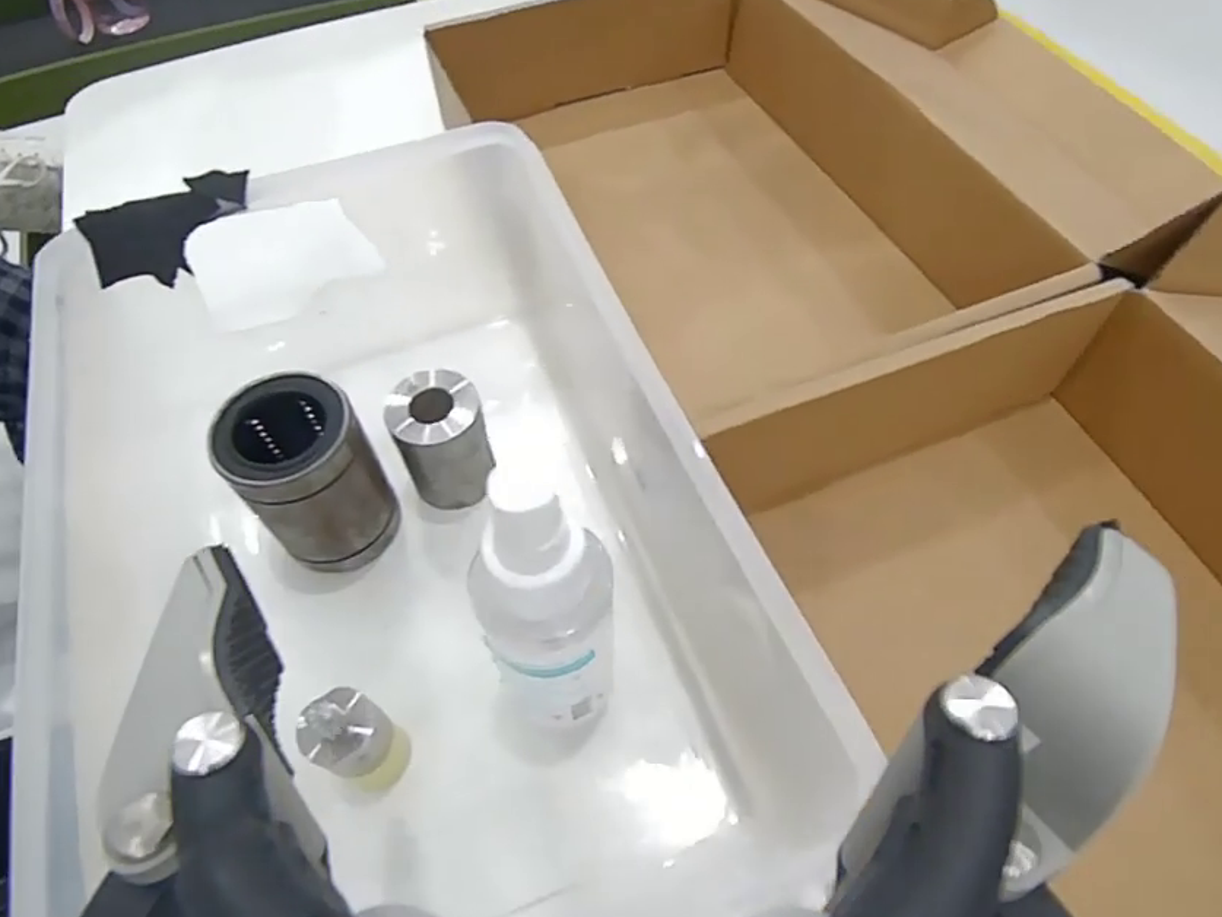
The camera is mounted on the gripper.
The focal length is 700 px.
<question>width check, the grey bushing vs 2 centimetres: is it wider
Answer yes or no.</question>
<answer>yes</answer>
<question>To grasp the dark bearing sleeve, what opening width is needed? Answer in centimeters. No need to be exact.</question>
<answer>5 centimetres</answer>
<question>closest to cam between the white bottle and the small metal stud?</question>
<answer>the white bottle</answer>
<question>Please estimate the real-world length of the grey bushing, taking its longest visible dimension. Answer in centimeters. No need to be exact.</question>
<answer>6 centimetres</answer>
